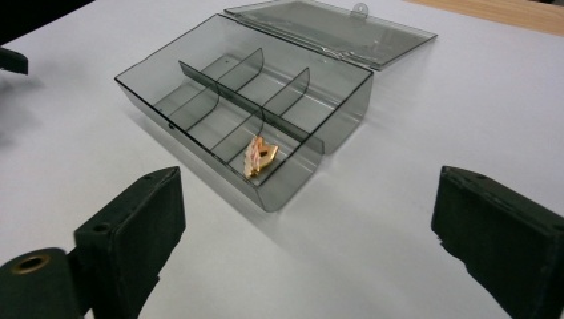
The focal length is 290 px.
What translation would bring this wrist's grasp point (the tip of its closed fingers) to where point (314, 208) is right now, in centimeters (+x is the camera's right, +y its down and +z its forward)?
(1.4, 2.7, 8.8)

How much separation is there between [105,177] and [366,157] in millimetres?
215

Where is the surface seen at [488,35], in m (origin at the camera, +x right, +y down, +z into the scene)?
(0.204, -0.122, 0.283)

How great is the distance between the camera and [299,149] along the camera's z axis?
6.95 inches

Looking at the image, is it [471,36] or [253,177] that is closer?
[253,177]

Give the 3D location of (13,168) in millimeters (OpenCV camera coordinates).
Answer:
(-249, 8, 268)

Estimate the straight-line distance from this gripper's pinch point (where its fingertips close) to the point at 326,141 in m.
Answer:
0.096

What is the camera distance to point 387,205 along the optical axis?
0.637 feet

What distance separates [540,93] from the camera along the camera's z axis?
23.1 cm

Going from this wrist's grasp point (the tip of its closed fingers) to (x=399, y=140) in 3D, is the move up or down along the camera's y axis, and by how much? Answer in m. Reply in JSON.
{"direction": "up", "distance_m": 0.021}

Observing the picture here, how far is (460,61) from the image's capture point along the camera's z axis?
0.266 m

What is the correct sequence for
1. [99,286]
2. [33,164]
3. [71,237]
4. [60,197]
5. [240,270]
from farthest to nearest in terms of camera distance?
1. [33,164]
2. [60,197]
3. [71,237]
4. [240,270]
5. [99,286]

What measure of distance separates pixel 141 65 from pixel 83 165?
0.103m

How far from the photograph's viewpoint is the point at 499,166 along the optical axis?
199 mm

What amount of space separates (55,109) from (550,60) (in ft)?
1.596

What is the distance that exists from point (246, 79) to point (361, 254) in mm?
192

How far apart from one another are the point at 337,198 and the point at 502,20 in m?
0.269

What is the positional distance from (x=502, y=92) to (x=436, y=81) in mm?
50

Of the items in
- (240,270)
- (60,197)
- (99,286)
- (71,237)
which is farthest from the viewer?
(60,197)

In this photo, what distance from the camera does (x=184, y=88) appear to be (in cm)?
29.8

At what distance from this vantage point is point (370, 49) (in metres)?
0.249

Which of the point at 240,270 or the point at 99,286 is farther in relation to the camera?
the point at 240,270

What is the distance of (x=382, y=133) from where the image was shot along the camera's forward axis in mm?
230

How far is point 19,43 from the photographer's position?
1.387 feet

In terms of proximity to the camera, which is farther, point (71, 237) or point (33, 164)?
point (33, 164)

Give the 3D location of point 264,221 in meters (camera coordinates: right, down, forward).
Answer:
(-0.012, 0.043, 0.200)

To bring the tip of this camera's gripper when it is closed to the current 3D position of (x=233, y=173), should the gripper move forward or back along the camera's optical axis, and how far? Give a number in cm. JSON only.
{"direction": "forward", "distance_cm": 6.3}
